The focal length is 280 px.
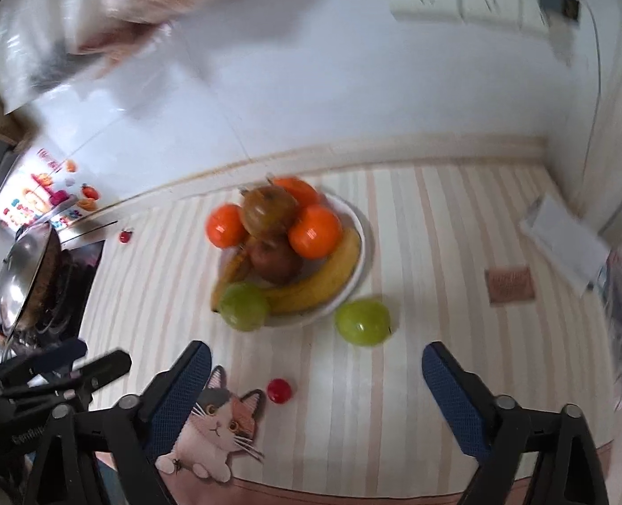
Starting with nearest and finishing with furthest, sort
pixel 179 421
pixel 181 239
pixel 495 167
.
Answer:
pixel 179 421 < pixel 495 167 < pixel 181 239

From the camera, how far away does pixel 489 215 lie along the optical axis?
13.82 inches

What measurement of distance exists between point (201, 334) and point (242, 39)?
16.48 inches

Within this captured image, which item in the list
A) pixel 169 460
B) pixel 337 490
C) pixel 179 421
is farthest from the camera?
pixel 169 460

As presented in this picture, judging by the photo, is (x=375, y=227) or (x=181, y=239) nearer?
(x=375, y=227)

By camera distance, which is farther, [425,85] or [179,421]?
[425,85]

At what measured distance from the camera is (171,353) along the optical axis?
0.371 meters

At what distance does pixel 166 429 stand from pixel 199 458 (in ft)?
1.059

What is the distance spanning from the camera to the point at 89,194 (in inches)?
21.05

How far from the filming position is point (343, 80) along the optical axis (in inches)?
13.12

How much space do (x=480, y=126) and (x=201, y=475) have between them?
26.55 inches

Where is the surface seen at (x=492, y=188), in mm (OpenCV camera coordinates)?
(293, -108, 372)

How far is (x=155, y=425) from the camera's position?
2.40 inches

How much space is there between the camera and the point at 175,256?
47.0cm

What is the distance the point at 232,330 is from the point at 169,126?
0.355 metres

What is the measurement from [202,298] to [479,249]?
16.37 inches

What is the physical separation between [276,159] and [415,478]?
0.509 metres

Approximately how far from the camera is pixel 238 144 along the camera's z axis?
44.3cm

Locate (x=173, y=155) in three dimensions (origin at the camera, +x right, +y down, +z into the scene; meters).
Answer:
(-0.259, -0.186, 0.458)

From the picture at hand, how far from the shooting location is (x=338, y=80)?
1.091ft

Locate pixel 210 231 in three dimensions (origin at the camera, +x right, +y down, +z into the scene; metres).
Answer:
(-0.139, -0.030, 0.367)

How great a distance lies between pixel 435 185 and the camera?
1.319 feet

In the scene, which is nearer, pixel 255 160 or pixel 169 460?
pixel 169 460
